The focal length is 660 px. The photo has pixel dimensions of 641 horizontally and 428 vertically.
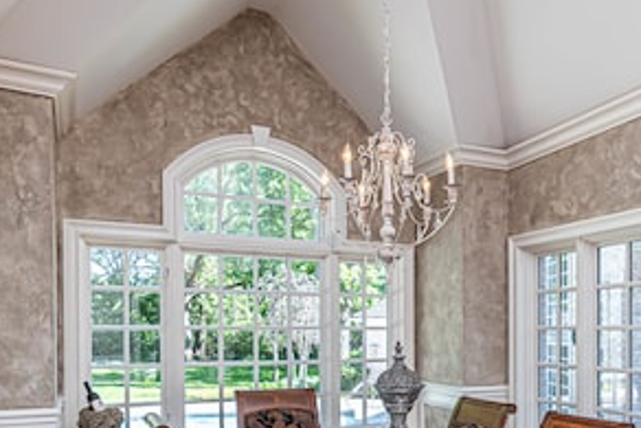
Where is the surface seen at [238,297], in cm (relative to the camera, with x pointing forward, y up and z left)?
(496, -63, 58)

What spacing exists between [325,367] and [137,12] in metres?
2.73

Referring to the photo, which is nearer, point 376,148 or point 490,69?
point 376,148

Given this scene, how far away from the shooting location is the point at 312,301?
515 cm

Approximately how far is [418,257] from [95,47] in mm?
2717

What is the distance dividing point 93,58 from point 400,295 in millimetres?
2696

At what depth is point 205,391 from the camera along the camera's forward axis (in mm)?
4757

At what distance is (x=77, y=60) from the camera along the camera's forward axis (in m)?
3.83

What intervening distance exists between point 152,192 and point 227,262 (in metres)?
0.70

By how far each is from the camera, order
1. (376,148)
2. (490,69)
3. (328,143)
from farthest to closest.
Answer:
1. (328,143)
2. (490,69)
3. (376,148)

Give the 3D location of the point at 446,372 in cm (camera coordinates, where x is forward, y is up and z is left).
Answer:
(467, -116, -93)

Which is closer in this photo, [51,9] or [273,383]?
[51,9]

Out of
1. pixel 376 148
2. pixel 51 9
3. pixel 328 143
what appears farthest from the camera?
pixel 328 143

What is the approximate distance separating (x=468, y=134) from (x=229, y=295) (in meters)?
2.07

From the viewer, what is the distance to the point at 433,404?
15.5ft

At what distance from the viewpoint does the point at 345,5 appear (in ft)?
15.6

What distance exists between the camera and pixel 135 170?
189 inches

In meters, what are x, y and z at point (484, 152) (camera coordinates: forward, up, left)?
(4.72, 0.43, -1.18)

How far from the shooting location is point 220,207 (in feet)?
16.4

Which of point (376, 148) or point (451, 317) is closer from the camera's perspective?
point (376, 148)

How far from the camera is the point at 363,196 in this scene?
2.89 metres

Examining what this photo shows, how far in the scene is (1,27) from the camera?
3.62m

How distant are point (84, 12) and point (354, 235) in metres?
2.43
